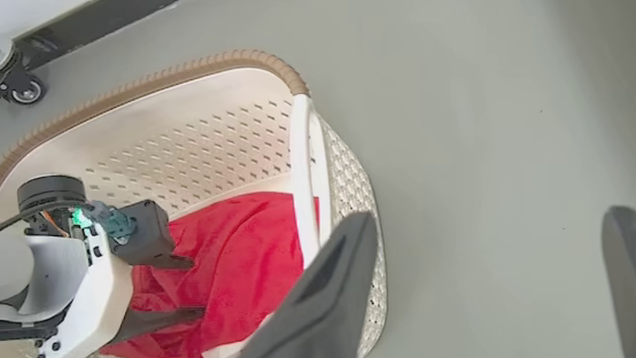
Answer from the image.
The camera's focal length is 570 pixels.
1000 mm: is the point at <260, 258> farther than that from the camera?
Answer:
nope
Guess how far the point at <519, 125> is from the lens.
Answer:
around 457 mm
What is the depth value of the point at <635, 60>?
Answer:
around 426 mm
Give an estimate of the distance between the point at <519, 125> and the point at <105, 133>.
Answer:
around 323 mm
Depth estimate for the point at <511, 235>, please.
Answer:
around 426 mm
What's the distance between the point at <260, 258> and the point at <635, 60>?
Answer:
around 351 mm
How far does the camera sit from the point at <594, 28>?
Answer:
around 456 mm
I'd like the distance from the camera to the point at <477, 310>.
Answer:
around 418 mm
